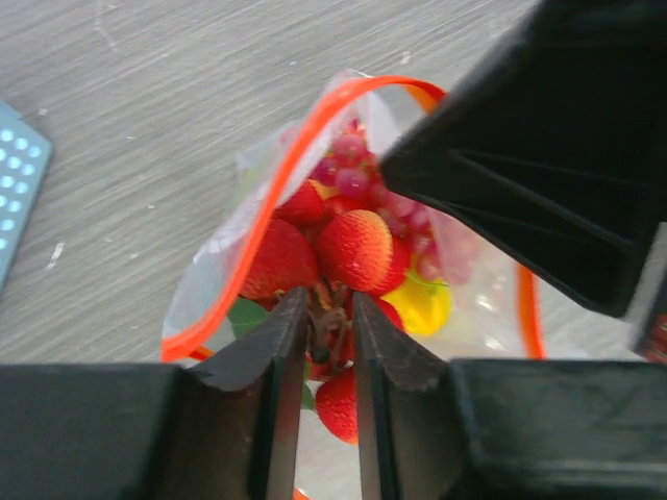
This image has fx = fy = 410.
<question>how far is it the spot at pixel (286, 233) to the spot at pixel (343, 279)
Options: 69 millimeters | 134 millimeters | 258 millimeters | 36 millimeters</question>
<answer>36 millimeters</answer>
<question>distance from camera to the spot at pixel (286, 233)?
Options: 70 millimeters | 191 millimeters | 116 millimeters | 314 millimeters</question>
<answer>191 millimeters</answer>
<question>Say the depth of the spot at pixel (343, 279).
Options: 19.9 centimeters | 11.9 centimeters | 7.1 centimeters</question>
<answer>19.9 centimeters</answer>
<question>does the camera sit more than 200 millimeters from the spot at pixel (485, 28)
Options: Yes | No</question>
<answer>Yes</answer>
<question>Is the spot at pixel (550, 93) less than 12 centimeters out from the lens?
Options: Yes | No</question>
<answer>Yes</answer>
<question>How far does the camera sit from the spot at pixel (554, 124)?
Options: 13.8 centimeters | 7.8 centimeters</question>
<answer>7.8 centimeters</answer>
